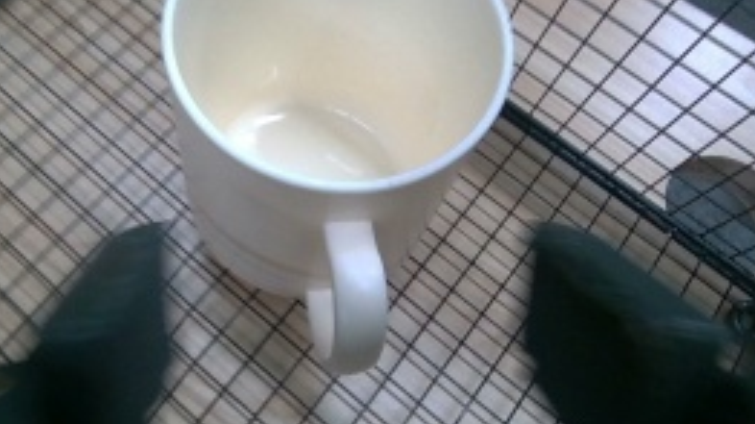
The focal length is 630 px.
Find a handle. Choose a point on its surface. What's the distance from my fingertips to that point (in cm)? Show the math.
Where the fingertips would meet: at (345, 264), depth: about 11.2 cm
Handle: at (350, 307), depth: about 12.6 cm
Ahead = object depth - fingertip depth = 12.6 - 11.2 = 1.4 cm
Right of the fingertips: about 0.2 cm
Down from the fingertips: about 1.0 cm
Distance = sqrt(ahead^2 + right^2 + down^2) = sqrt(1.4^2 + 0.2^2 + 1.0^2) = 1.7 cm
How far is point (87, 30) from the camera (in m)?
0.254
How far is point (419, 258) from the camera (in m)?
0.227
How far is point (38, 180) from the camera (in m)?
0.229
